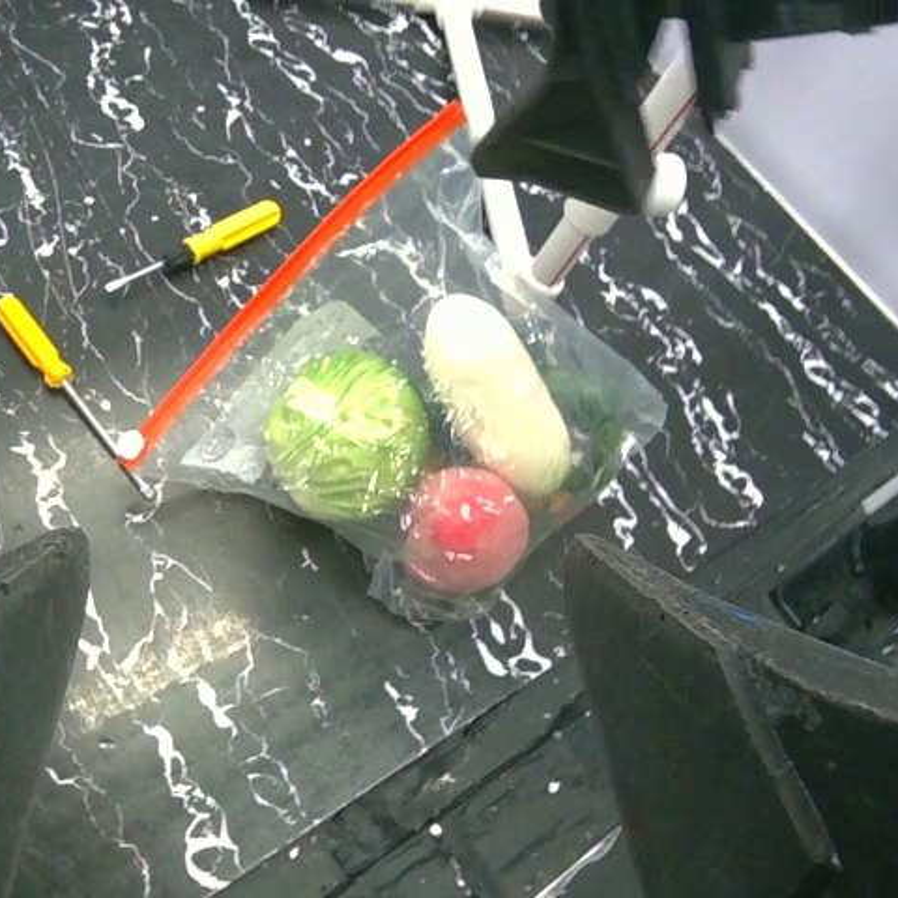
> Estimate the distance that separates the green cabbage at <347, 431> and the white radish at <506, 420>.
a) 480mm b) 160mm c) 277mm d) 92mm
d
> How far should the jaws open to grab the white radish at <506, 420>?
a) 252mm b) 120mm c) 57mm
c
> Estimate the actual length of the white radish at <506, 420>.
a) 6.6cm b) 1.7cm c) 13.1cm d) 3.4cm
c
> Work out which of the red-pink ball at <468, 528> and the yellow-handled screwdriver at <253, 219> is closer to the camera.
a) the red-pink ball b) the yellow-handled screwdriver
a
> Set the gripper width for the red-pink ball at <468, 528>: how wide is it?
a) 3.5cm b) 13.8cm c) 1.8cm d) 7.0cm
d
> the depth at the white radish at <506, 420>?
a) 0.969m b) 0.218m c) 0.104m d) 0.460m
d
